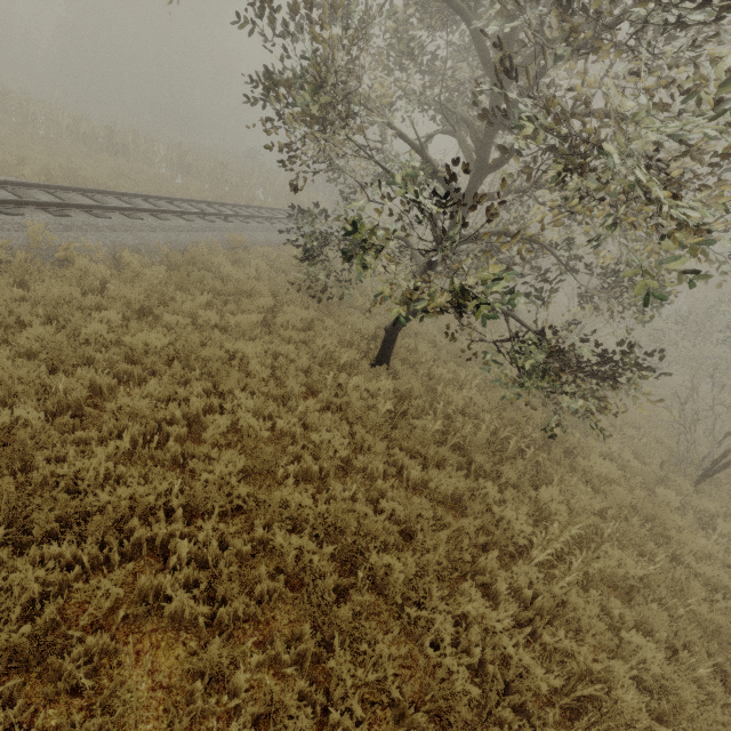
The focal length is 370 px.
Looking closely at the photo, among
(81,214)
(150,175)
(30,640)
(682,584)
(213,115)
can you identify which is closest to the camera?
(30,640)

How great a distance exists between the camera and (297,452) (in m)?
5.62

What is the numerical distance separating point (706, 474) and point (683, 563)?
11.7 ft

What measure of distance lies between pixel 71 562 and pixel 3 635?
89 cm

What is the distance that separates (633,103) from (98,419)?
7.65 m

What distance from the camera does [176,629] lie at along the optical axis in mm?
3404

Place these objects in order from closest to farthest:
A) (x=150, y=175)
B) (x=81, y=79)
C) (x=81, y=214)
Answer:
(x=81, y=214) → (x=150, y=175) → (x=81, y=79)

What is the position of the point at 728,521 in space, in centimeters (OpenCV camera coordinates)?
(772, 332, 778)

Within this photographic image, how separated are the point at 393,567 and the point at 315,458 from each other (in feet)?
7.21

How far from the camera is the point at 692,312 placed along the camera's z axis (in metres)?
15.3

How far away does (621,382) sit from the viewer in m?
7.58

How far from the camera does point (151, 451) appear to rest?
4832mm

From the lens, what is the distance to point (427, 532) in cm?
501

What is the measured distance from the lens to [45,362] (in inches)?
210

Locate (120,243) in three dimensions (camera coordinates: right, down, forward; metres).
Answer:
(-6.37, -3.16, 9.51)

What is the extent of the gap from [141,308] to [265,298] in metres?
2.78

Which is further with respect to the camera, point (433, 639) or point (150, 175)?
point (150, 175)

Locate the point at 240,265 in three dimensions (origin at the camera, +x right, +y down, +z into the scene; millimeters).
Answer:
(-3892, -3110, 11375)

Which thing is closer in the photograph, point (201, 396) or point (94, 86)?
point (201, 396)

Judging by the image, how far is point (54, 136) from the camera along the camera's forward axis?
18.0 m

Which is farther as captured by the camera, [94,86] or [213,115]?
[213,115]

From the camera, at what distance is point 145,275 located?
29.1 ft

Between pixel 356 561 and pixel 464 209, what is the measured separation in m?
6.62
